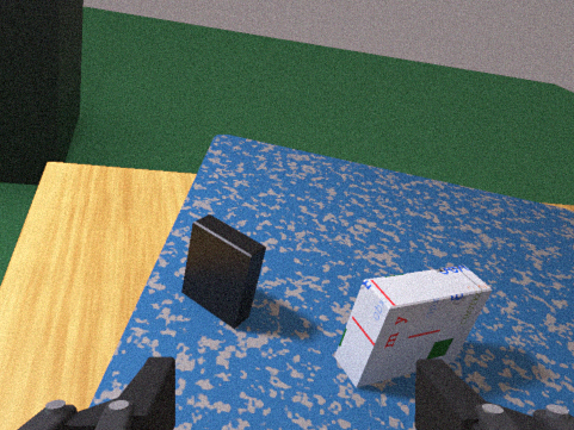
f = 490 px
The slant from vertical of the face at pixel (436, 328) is 0°.
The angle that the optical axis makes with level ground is 30°.
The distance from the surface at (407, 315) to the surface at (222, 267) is 9.6 cm.
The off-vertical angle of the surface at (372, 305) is 0°.
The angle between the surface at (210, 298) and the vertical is 0°.
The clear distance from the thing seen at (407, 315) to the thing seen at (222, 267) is 5.2 cm.
